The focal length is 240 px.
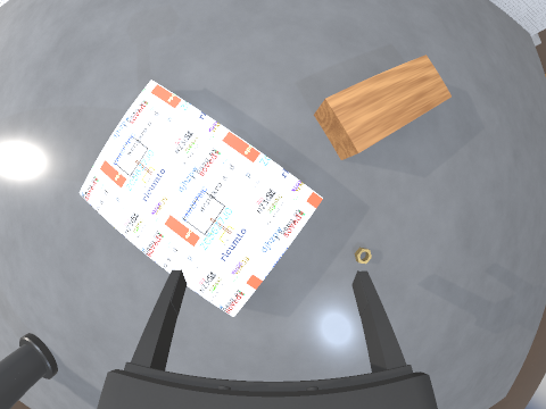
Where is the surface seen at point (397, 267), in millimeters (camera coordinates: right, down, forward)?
(151, 76, 261)

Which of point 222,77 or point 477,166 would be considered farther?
point 477,166

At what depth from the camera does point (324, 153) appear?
25.0 centimetres

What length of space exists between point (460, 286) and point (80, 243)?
1.715 ft

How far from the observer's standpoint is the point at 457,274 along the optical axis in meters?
0.270

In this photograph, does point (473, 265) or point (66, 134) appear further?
point (473, 265)

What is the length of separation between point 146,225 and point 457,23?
22.81 inches

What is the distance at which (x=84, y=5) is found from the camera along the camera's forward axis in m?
0.215

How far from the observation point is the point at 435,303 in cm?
26.8

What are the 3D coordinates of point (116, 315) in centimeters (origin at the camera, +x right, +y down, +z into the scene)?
(-19.5, 14.0, 23.9)

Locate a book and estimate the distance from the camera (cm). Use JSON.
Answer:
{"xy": [197, 198], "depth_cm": 21.6}

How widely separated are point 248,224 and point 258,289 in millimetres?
79

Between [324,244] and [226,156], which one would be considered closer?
[226,156]

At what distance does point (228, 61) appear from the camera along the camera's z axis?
0.784 ft

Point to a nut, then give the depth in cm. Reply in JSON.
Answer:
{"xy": [366, 256], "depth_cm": 25.3}

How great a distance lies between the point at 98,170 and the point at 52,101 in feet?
0.561

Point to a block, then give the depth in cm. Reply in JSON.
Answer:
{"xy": [380, 106], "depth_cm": 20.5}

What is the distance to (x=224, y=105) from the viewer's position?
24.1 cm

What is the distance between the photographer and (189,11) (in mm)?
232

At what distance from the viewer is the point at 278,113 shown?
9.65 inches
